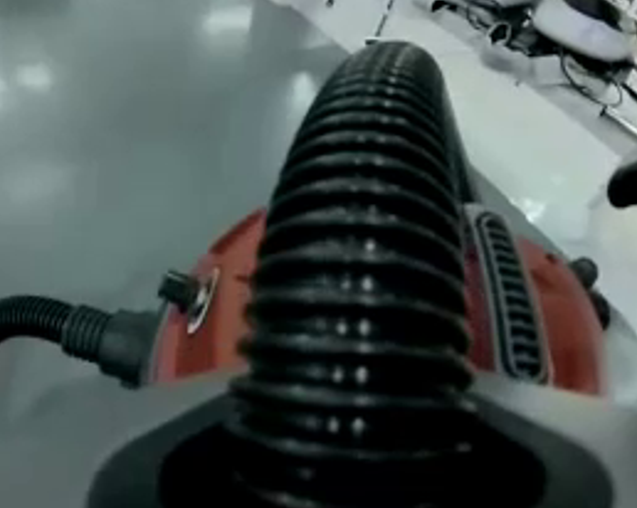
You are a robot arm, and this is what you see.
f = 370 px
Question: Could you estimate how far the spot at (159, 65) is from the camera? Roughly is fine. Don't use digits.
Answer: Ninety-four centimetres

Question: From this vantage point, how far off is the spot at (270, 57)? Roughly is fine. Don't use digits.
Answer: One hundred twelve centimetres

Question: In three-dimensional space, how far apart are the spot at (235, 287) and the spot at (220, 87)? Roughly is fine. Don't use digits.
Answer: Ninety-two centimetres

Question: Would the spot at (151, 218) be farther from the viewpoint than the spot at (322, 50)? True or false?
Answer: False

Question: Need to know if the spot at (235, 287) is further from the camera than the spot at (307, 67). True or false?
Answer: False

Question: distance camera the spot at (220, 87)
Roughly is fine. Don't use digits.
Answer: Ninety-six centimetres

